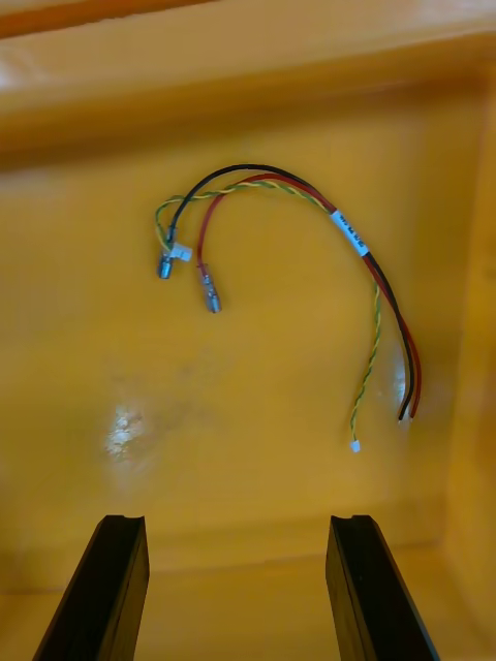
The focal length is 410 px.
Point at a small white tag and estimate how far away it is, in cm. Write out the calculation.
Position in the image: (353, 238)
Edge pixels: (333, 212), (365, 254)
Apparent size = sqrt((365 - 333)^2 + (254 - 212)^2) = 53 px
Actual size: about 2.4 cm
Depth = focal length * actual size / apparent size = 410 * 2.4 / 53 = 18.6 cm
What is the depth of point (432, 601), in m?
0.24
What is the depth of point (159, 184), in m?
0.17
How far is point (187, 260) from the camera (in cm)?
17.9
